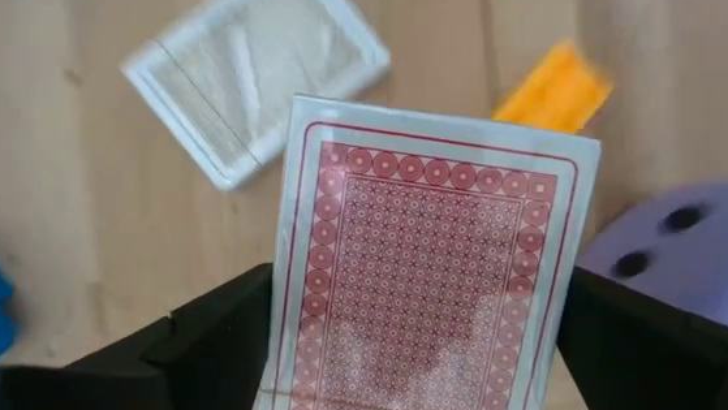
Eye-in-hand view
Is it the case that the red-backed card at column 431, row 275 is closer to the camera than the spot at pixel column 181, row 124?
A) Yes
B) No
A
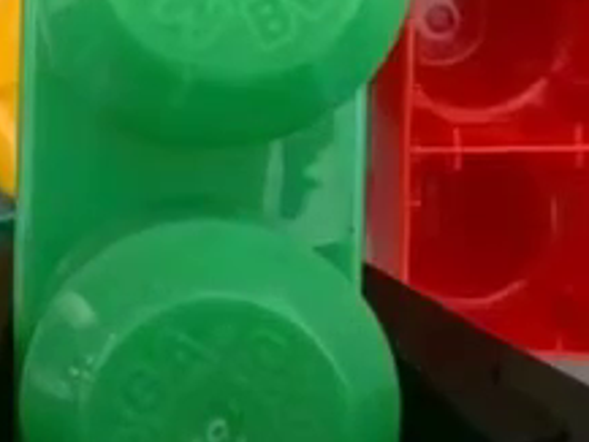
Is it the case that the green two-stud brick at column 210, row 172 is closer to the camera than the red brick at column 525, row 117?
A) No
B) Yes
B
